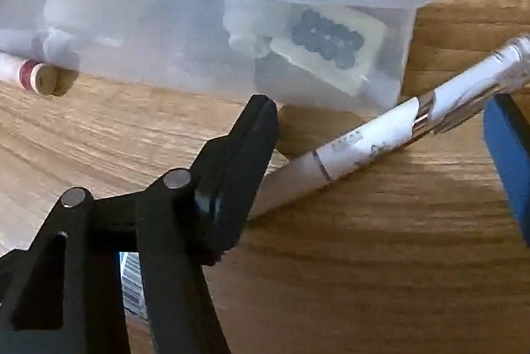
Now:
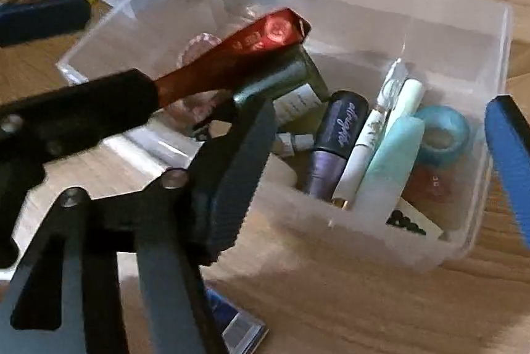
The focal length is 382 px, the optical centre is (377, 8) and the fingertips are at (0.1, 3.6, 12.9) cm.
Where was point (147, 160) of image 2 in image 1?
[11, 63]
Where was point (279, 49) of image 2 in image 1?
out of view
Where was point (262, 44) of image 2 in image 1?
out of view
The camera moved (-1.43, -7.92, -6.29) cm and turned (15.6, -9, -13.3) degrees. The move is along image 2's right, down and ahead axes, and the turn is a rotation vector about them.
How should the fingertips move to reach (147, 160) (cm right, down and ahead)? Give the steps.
In image 1: (11, 63)
Lens distortion: too large to triangulate
Estimated depth ≈ 20.6 cm
Right of the camera ≈ -15.3 cm
Down from the camera ≈ 10.1 cm
Offset = (right, down, depth) − fingertips = (-15.3, 10.1, 20.6) − (0.1, 3.6, 12.9) = (-15.4, 6.5, 7.7) cm
Is that point where the fingertips would close? no
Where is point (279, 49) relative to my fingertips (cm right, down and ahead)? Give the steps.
In image 1: out of view, so can't triangulate
Estimated depth ≈ 23.6 cm
Right of the camera ≈ -6.3 cm
Down from the camera ≈ 2.6 cm
Offset = (right, down, depth) − fingertips = (-6.3, 2.6, 23.6) − (0.1, 3.6, 12.9) = (-6.4, -1.0, 10.7) cm
Is that point where the fingertips would close? no
